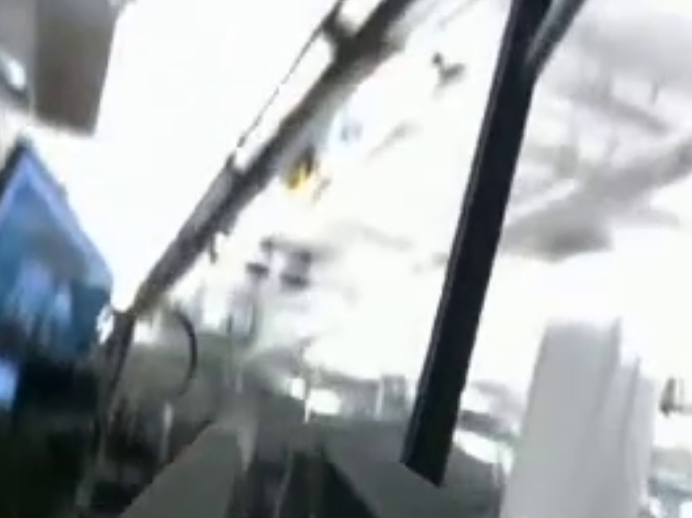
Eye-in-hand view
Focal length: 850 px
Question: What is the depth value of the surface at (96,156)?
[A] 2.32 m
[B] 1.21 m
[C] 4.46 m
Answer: C

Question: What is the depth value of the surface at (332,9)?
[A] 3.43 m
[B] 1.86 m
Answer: A

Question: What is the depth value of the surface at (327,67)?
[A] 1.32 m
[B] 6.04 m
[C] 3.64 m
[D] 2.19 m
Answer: C

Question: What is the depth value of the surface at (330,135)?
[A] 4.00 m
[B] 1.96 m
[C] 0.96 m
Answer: A

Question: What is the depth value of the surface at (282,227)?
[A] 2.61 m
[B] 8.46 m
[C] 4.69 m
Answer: C

